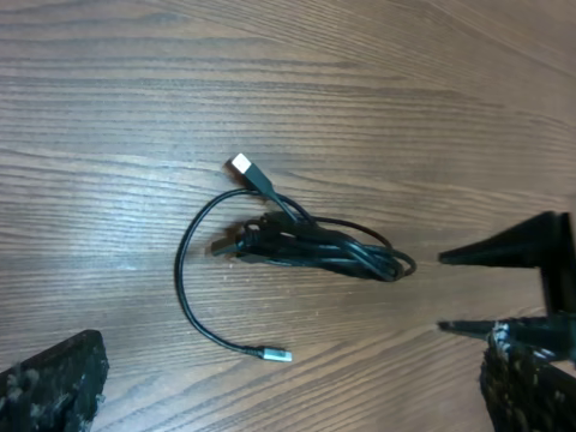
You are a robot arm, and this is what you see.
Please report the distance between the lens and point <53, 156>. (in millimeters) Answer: Somewhere near 271 mm.
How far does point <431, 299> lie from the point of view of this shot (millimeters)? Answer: The depth is 443 mm.
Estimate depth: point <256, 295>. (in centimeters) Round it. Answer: 34 cm from the camera.
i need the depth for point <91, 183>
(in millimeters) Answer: Around 281 mm.
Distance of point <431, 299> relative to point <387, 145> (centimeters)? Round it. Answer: Best guess: 18 cm.
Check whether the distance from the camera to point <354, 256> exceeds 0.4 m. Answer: no
